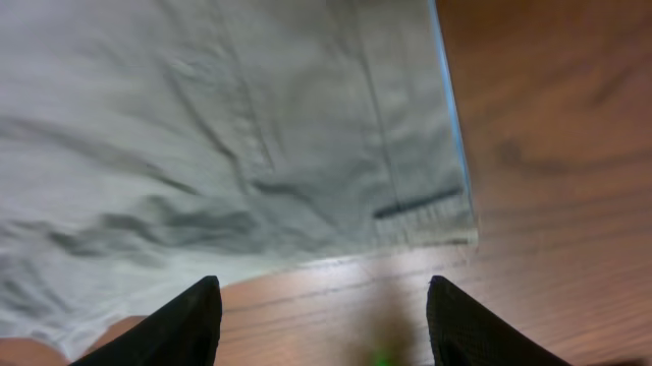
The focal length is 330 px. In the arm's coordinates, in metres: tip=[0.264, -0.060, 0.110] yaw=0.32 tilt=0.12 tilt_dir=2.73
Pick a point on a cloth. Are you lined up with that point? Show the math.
Cloth: at (229, 147)
Going straight down, the gripper lands at: (340, 172)
Gap right in the image ~ -0.070 m
Gap up in the image ~ 0.015 m
Image right, in the arm's axes = (cos(yaw), sin(yaw)) = (cos(0.32), sin(0.32)) = (0.949, 0.315)
Image up, in the arm's axes = (-sin(yaw), cos(yaw)) = (-0.315, 0.949)
Move = gap right * image right + gap up * image up = -0.070 * (0.949, 0.315) + 0.015 * (-0.315, 0.949) = (-0.071, -0.008) m
Target = tip + move = (0.264, -0.060) + (-0.071, -0.008) = (0.193, -0.068) m
Distance to move = sqrt((-0.071)**2 + (-0.008)**2) = 0.071 m
Lined up (within 0.02 m)? 0.071 >= 0.02, so no
